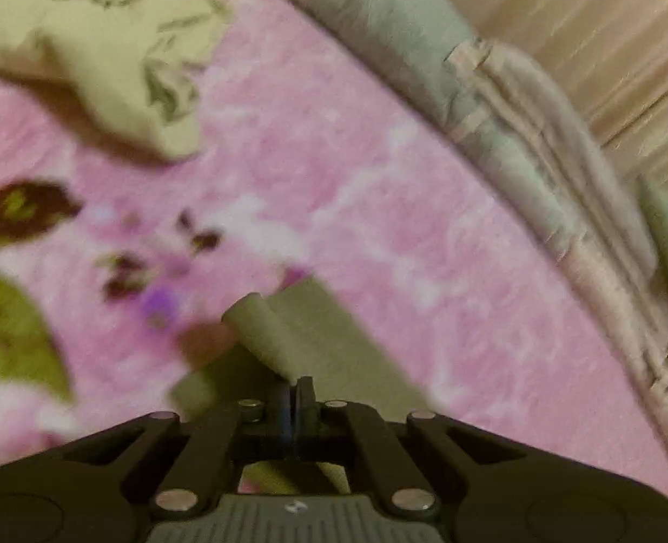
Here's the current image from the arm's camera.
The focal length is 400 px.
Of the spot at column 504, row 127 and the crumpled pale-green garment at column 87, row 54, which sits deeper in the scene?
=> the spot at column 504, row 127
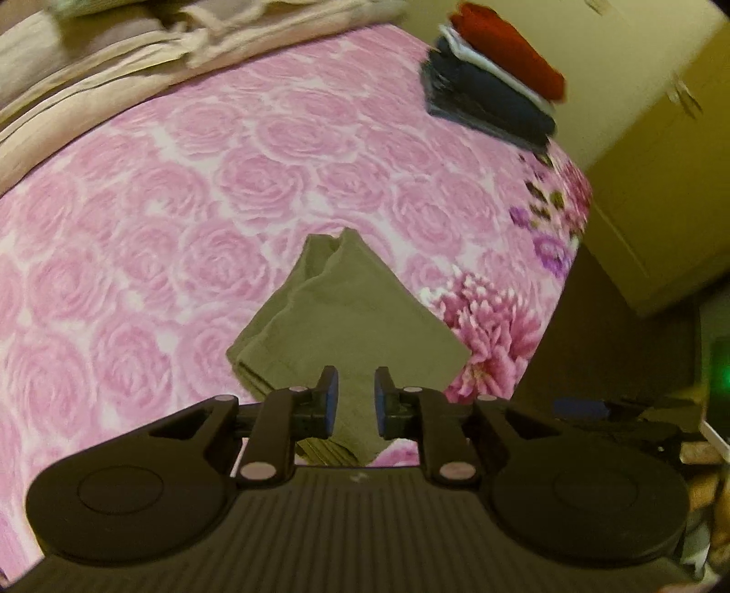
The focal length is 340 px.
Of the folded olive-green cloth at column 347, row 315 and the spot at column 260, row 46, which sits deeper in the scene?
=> the spot at column 260, row 46
